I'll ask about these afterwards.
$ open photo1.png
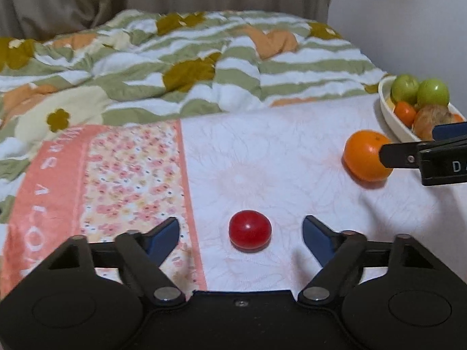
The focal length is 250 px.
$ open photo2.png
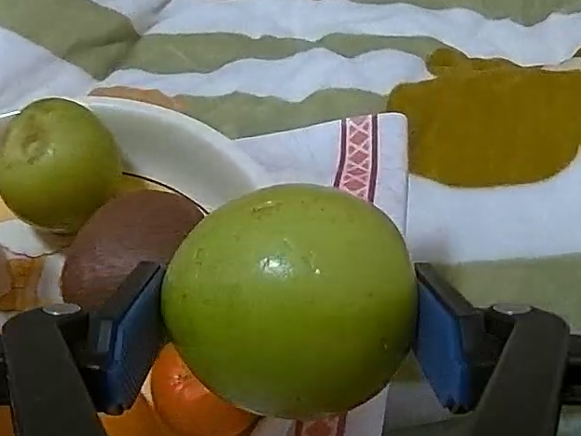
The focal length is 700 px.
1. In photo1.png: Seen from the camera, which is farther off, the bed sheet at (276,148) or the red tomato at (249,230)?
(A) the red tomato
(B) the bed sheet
B
